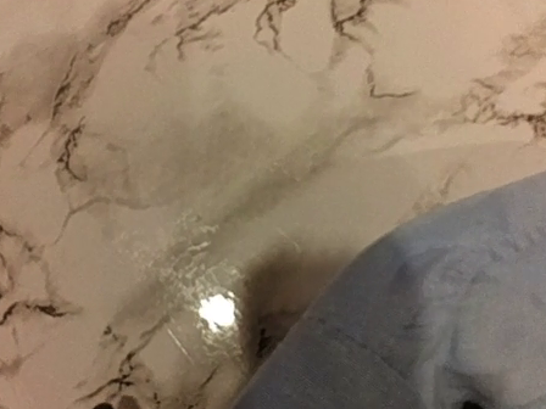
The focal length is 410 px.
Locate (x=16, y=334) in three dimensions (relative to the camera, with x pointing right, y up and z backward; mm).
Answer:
(-78, -39, -105)

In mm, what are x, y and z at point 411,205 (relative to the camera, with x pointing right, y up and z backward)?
(41, 0, -119)

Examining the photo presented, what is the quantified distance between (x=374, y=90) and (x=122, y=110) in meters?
0.081

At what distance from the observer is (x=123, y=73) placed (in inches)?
5.07

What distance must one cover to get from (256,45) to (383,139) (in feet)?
0.171

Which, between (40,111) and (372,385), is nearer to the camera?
(372,385)

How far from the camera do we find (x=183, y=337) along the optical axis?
0.353 feet

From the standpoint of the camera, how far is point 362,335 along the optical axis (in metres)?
0.105

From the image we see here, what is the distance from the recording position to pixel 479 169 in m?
0.123

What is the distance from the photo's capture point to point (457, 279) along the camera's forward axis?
0.360 ft

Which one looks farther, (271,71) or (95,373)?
(271,71)

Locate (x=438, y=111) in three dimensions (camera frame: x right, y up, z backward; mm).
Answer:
(54, 31, -128)

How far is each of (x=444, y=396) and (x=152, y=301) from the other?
85 mm

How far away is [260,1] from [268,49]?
0.022 m

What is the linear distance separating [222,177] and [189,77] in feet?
0.120

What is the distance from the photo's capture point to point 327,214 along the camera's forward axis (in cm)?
11.8

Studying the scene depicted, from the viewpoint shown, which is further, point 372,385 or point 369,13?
point 369,13

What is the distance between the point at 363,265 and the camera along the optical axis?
0.111 meters

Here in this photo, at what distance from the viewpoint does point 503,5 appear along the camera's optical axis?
144 mm

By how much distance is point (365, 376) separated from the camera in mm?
101
